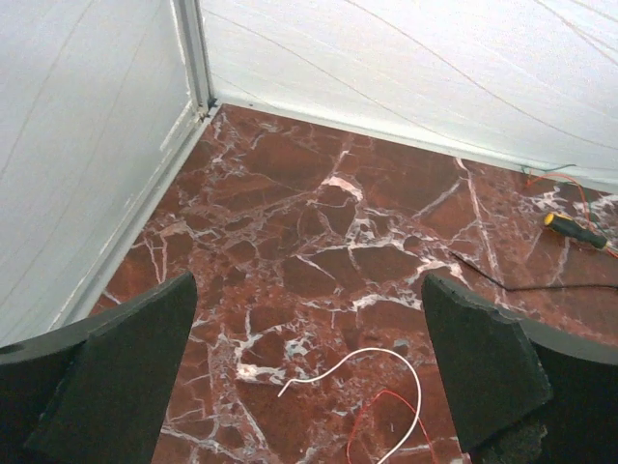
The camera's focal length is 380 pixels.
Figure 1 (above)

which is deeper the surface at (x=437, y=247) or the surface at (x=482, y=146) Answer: The surface at (x=482, y=146).
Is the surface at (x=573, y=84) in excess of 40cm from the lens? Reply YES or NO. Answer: YES.
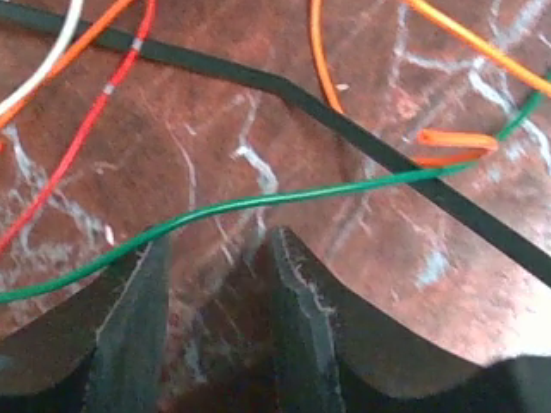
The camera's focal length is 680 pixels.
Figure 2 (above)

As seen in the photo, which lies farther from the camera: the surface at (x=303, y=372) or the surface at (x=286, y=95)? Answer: The surface at (x=286, y=95).
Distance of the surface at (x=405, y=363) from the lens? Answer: About 7.9cm.
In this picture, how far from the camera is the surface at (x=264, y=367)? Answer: About 14.8cm.
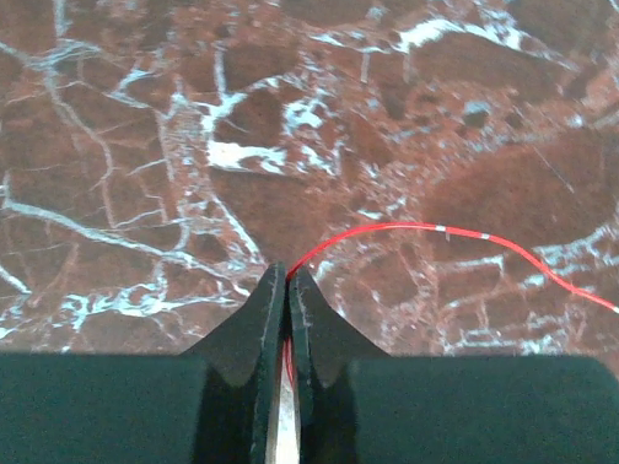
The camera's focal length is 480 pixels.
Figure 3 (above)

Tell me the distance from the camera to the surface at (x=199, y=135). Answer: About 31.0cm.
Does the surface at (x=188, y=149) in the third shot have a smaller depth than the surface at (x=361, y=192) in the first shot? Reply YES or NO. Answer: YES.
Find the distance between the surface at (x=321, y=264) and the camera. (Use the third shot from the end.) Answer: About 47.6cm.
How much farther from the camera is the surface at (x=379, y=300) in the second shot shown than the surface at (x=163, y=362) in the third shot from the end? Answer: 3.5cm.
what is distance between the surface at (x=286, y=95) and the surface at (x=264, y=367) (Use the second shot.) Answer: About 6.3cm.
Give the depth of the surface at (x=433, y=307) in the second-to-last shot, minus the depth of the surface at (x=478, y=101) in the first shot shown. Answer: -40.7cm.
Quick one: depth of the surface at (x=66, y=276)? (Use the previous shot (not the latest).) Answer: About 15.2cm.
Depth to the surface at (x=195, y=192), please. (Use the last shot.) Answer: About 31.1cm.
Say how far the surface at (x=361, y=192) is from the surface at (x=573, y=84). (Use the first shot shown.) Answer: About 31.9cm.
